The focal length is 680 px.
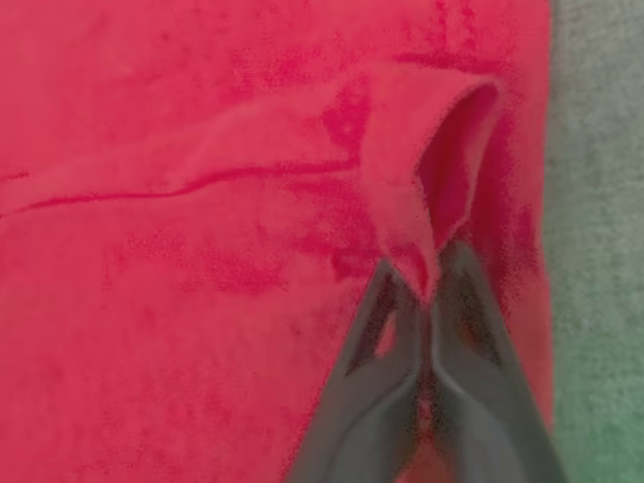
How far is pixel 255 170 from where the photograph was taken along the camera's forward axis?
0.402 ft

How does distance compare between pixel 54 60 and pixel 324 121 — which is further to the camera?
pixel 54 60

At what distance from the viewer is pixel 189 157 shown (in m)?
0.132

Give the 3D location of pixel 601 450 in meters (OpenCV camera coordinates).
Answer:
(0.040, 0.030, 0.098)

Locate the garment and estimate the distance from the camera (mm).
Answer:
(10, 204), 158 mm

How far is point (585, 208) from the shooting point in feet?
0.341

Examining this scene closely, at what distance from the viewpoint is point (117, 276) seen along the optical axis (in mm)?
137

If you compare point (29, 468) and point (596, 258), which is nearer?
point (596, 258)

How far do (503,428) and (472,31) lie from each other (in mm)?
66

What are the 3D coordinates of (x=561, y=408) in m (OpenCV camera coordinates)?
(0.035, 0.025, 0.101)

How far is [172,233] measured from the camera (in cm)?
13.1

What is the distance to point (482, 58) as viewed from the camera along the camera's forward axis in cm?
10.6

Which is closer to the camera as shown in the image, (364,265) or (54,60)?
(364,265)

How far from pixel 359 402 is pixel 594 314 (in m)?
0.046

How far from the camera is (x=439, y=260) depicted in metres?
0.092

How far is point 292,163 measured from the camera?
0.390ft

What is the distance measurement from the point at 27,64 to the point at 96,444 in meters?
0.089

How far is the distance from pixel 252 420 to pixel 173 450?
1.7 cm
